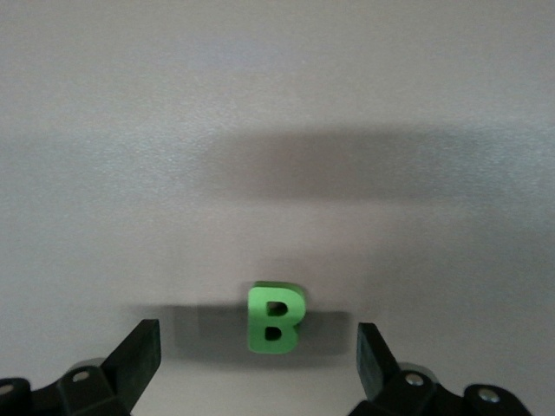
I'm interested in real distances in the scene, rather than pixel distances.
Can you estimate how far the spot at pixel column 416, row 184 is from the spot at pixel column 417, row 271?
I'd say 3.9 cm.
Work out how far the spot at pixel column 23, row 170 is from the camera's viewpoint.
Its depth is about 14.8 cm.
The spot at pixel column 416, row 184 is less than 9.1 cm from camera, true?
No
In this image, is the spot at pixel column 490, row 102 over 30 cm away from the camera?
No
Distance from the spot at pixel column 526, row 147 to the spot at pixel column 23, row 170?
I get 21.7 cm.
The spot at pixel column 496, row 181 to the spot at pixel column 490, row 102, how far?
My estimate is 3.3 cm.
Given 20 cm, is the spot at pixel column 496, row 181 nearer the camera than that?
Yes
